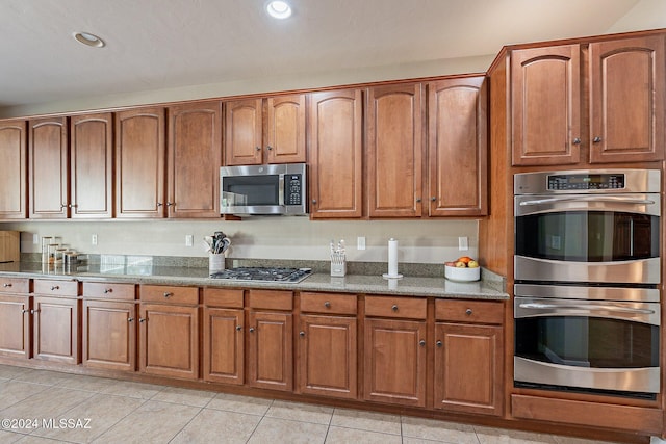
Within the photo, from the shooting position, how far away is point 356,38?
2264 millimetres

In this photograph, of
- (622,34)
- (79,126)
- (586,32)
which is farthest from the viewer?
(79,126)

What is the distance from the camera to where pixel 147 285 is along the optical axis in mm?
2445

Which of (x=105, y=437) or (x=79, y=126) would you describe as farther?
(x=79, y=126)

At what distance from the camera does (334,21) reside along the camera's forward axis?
6.76 feet

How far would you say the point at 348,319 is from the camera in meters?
2.13

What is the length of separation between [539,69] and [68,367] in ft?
13.9

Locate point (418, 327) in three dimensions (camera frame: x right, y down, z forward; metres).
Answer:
(0.57, 0.69, 2.03)

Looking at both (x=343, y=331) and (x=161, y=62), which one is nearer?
(x=343, y=331)

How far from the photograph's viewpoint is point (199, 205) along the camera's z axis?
2.67 meters

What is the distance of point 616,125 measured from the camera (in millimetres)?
1775

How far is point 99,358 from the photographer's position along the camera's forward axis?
2.54 m

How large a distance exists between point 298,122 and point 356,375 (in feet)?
6.37

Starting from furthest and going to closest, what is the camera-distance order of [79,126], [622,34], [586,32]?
[79,126] > [586,32] > [622,34]

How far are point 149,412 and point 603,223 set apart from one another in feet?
10.4

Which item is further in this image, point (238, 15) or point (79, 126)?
point (79, 126)

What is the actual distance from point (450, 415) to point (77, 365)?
118 inches

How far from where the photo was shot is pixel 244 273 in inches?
100

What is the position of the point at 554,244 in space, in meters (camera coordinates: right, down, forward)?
(1.32, 0.14, 1.84)

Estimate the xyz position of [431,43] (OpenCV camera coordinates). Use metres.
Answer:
(0.74, -1.35, 2.33)

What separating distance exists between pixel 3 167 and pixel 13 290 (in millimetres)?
1281

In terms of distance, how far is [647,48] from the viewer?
174 centimetres

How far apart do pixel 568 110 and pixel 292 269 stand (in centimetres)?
227
